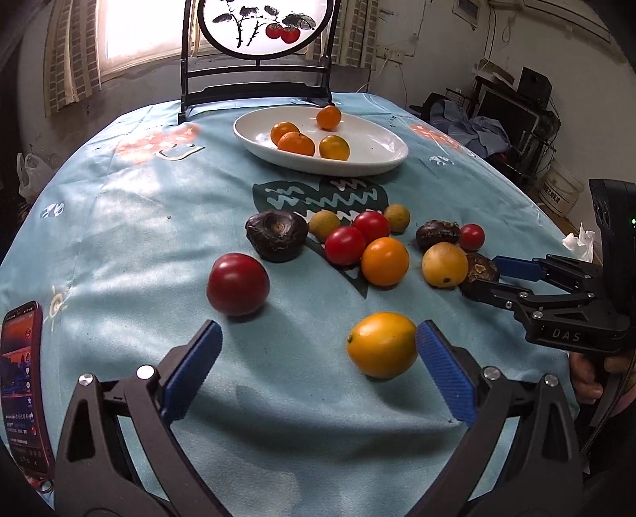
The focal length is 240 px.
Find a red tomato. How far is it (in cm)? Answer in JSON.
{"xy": [237, 284], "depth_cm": 13.1}
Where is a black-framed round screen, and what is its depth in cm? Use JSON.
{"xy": [258, 48], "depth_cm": 39.7}
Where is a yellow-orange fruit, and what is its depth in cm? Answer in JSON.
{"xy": [382, 344], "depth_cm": 11.4}
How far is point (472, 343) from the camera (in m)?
0.149
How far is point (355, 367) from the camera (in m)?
0.134
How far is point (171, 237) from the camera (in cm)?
18.5
